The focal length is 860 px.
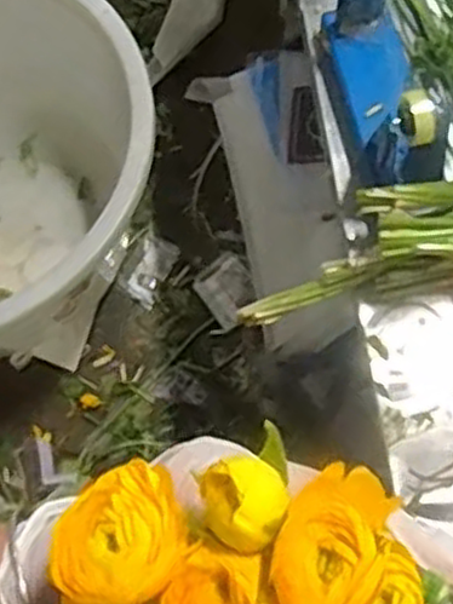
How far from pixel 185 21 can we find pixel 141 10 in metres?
0.184

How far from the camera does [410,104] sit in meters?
0.612

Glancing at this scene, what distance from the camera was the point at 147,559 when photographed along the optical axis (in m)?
0.230

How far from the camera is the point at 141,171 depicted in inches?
42.69

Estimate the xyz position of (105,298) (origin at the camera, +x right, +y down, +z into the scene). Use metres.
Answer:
(-0.207, -0.010, 1.502)

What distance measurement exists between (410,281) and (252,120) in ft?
2.037

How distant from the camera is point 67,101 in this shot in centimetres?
155.5

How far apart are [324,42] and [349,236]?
0.588 ft

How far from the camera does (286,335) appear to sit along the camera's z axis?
3.763 ft

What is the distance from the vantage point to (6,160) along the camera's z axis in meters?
1.593

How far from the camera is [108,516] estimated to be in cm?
24.3

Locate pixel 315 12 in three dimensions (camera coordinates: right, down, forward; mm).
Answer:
(84, -272, 784)

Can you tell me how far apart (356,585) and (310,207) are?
3.192 ft

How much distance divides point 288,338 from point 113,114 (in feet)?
2.094

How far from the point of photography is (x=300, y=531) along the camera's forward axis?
22.2cm

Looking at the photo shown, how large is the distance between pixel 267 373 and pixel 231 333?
9.3cm

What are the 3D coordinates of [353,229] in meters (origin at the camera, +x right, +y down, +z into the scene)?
(0.107, -0.062, 0.725)

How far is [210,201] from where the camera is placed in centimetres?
151.3
